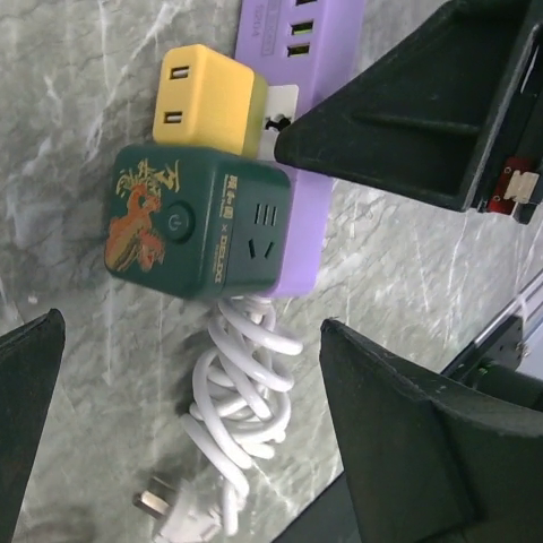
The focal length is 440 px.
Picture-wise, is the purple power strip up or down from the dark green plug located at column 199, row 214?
Up
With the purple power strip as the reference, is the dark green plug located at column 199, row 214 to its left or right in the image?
Left
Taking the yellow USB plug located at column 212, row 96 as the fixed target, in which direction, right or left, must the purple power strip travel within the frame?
Left
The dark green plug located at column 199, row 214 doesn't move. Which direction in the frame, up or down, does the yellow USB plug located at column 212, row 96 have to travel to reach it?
Down
